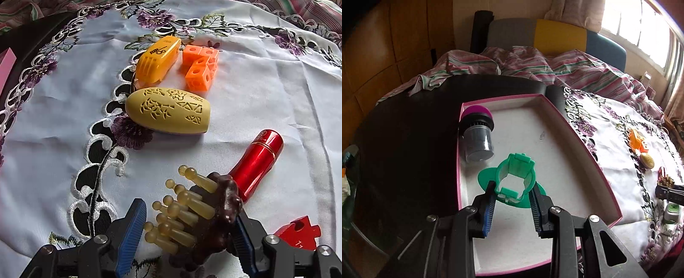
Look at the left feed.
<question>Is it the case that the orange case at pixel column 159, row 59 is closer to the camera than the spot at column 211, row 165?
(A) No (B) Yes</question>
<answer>(A)</answer>
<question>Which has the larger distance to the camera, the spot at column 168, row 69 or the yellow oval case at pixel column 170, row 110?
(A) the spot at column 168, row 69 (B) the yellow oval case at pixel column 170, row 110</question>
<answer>(A)</answer>
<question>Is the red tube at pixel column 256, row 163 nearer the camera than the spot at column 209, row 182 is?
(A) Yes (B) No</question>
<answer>(B)</answer>
